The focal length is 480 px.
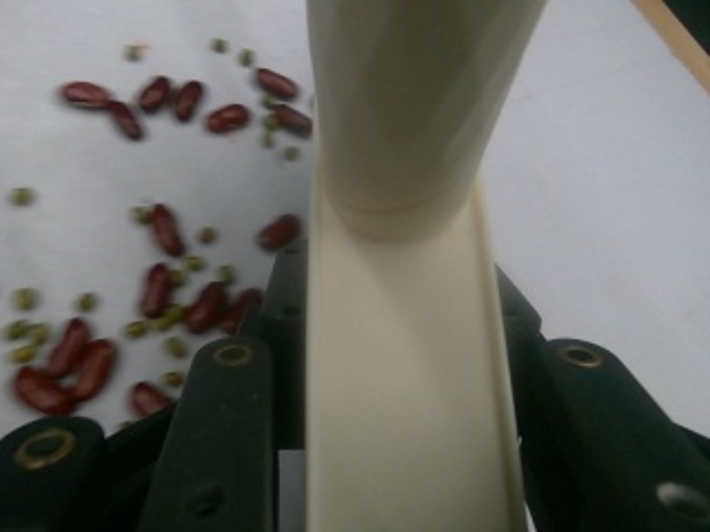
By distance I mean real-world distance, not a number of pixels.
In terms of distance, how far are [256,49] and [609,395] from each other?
0.544 feet

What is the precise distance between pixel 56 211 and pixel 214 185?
0.044 metres

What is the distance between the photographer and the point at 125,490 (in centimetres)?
6.3

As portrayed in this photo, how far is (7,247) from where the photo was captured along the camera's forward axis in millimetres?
119

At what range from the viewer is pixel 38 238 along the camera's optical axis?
0.122 meters

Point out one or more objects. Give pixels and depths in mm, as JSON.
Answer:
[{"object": "cream brush", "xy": [400, 333], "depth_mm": 78}]

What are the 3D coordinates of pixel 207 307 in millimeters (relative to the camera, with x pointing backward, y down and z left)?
(-128, 11, 40)

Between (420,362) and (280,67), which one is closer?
(420,362)

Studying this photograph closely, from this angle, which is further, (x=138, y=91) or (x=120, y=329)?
(x=138, y=91)

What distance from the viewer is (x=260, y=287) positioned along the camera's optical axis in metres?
0.139

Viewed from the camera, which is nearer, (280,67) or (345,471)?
(345,471)

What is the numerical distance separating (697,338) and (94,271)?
0.230 metres

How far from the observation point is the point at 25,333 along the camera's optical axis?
0.112m

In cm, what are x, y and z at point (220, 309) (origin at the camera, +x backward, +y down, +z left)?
(-13.0, 1.2, 3.7)

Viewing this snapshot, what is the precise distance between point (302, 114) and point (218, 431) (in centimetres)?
13.5

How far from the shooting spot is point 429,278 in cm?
8.3

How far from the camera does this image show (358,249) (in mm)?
86

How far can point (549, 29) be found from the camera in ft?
0.871
